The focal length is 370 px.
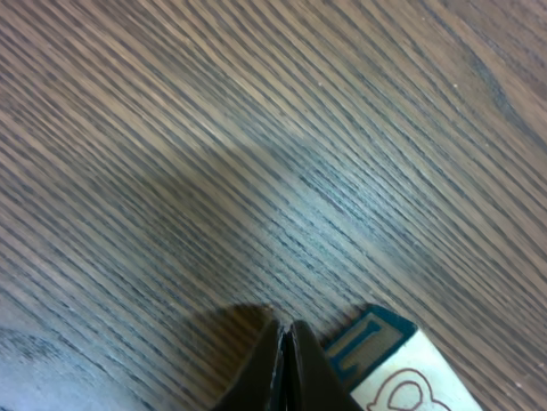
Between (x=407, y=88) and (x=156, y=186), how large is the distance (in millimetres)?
88

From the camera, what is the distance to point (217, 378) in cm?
11.0

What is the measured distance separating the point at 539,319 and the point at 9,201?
17.3 cm

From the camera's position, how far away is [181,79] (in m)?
0.11

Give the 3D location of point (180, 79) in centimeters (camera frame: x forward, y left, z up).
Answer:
(11.4, 2.8, 3.9)

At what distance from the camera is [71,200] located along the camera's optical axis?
10.8 centimetres

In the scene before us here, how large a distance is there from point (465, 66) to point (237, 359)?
4.86 inches

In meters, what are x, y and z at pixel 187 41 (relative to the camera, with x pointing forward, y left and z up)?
(0.115, 0.027, 0.051)

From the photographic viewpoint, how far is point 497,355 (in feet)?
0.40

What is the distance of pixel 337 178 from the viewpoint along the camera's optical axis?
0.12 metres

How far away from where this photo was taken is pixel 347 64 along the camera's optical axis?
0.396ft

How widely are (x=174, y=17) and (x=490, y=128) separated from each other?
11.2 centimetres

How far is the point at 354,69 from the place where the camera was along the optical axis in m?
0.12

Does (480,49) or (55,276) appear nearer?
(55,276)

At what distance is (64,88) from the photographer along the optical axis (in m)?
0.11
